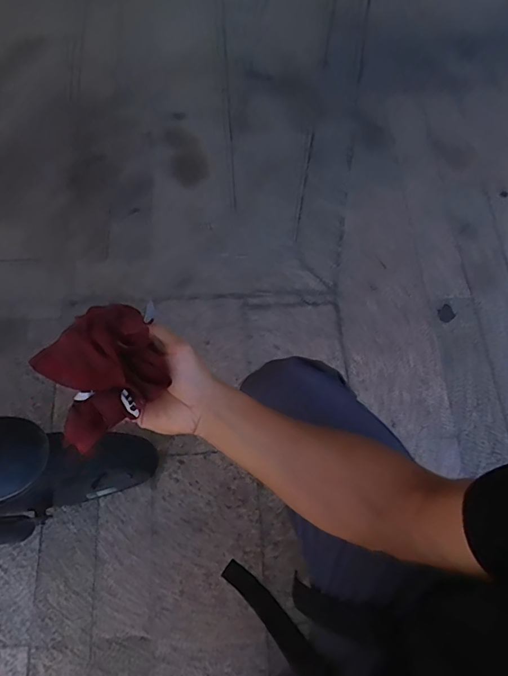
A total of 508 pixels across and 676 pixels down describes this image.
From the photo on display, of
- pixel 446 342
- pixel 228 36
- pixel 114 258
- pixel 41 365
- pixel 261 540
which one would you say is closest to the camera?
pixel 41 365

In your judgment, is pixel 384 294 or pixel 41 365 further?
pixel 384 294

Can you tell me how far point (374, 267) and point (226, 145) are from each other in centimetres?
46.0

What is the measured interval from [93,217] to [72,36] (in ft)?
1.815

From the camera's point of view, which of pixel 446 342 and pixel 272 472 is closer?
pixel 272 472

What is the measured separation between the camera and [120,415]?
37.1 cm

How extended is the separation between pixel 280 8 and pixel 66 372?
111.4 centimetres

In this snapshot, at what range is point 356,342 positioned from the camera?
878 mm

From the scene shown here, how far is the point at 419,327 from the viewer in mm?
866

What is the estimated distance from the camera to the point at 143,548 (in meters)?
0.753

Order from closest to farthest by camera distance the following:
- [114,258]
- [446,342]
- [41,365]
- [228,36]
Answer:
[41,365] → [446,342] → [114,258] → [228,36]

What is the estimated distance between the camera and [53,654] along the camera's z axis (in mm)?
700

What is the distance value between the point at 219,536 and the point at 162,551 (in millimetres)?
104

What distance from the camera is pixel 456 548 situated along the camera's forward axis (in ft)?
1.028

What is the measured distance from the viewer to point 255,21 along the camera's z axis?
41.51 inches

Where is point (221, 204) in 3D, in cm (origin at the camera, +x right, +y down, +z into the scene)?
(-7.5, -30.4, 96.7)

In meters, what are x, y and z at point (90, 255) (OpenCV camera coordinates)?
(-0.356, -0.180, 0.928)

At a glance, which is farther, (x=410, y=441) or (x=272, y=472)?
(x=410, y=441)

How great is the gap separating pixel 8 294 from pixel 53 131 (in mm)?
408

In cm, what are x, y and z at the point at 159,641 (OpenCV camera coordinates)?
(-15.8, 50.7, 70.9)

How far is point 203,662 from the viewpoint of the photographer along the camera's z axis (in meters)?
0.698

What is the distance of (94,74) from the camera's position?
1.027 metres

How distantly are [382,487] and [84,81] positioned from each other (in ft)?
3.690
